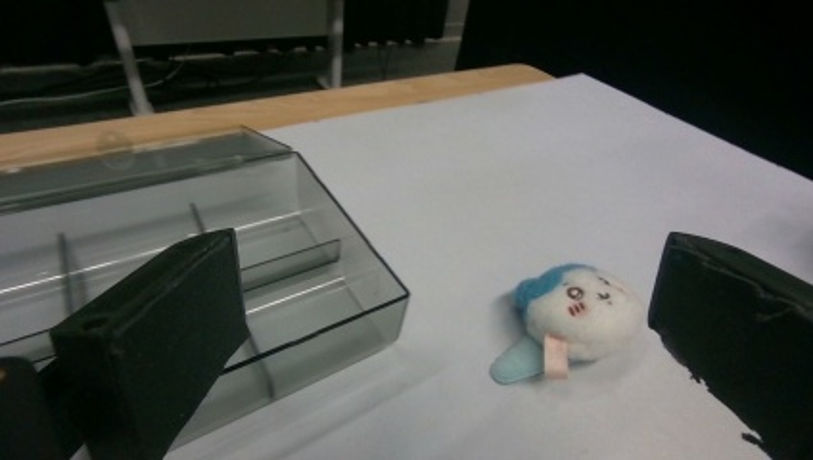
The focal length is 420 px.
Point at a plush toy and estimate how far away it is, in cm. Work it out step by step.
Location: (580, 309)
Edge pixels: (534, 278), (578, 361)
Span in pixels = √((578 - 534)² + (361 - 278)²) = 94 px
Real span ≈ 4.5 cm
Depth = focal length × real span / span in pixels = 420 × 4.5 / 94 = 20.1 cm
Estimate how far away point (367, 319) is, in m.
0.166
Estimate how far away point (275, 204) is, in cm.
25.8
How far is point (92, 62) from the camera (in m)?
1.672
